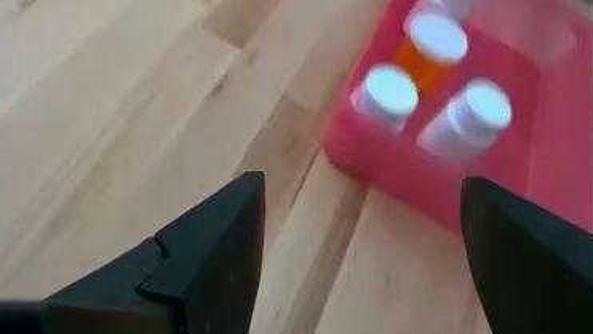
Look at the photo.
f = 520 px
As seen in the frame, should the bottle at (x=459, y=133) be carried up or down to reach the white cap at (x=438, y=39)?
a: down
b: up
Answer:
b: up
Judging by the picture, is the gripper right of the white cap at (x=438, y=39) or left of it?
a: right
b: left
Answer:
b: left
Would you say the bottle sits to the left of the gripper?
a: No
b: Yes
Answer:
a: No
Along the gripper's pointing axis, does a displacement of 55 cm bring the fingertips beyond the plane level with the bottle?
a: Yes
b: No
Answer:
a: Yes
